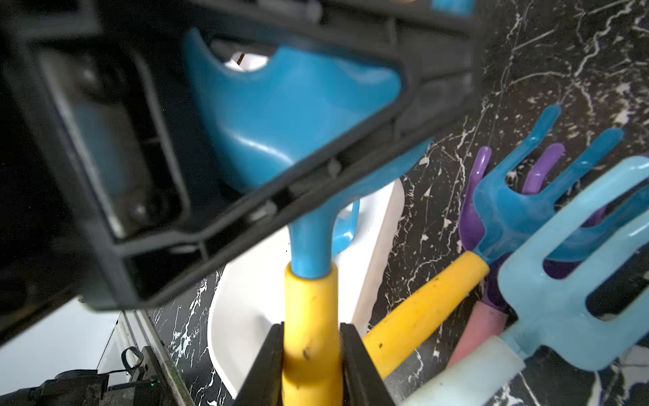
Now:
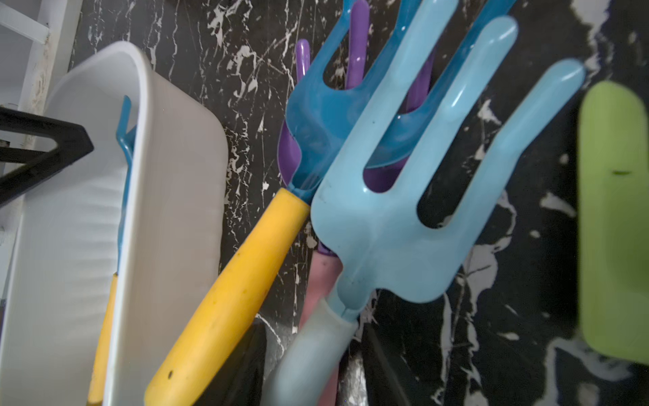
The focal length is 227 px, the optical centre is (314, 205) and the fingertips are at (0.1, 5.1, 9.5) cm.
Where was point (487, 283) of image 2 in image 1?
[643, 379]
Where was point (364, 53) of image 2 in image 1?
[546, 172]
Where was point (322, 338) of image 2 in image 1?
[500, 362]
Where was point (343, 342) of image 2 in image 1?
[515, 372]
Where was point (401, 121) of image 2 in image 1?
[576, 232]
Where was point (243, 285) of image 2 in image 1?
[437, 307]
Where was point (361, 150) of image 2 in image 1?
[543, 245]
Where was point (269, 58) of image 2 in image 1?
[443, 145]
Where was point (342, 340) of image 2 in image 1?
[515, 370]
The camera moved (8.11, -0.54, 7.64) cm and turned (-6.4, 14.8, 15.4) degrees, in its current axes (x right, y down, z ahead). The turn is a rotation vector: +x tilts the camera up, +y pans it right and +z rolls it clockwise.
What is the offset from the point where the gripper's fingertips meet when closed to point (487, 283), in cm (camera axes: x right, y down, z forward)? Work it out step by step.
In image 1: (643, 379)
Lens distortion: small, but non-square pixels can throw off triangulation
Depth by eye ≈ 9.6 cm
Right of the camera ≈ 7.4 cm
Down from the camera ≈ 3.1 cm
From the fingertips = (right, down, depth) - fingertips = (7.4, 3.1, 9.6) - (0.1, 5.1, 9.5) = (7.3, -2.0, 0.1) cm
Between the fingers? no
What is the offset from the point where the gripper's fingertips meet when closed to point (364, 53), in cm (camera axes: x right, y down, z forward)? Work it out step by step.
In image 1: (546, 172)
Lens distortion: small
Without the rotation = (546, 172) rotated by (6.4, -14.8, -15.4) degrees = (439, 110)
Disparity in x = 439 - 364 = 75 px
Pixels from centre = 439 - 314 = 125 px
Depth = (focal length × move right - pixels from centre × move ahead) / disparity = (227 × 8.11 - 125 × 7.64) / 75 = (1840.97 - 955) / 75 = 885.97 / 75 = 11.8 cm
Right of the camera ≈ 2.6 cm
Down from the camera ≈ -7.4 cm
From the fingertips = (right, down, depth) - fingertips = (2.6, -7.4, 11.8) - (0.1, 5.1, 9.5) = (2.5, -12.5, 2.3) cm
Between the fingers? no
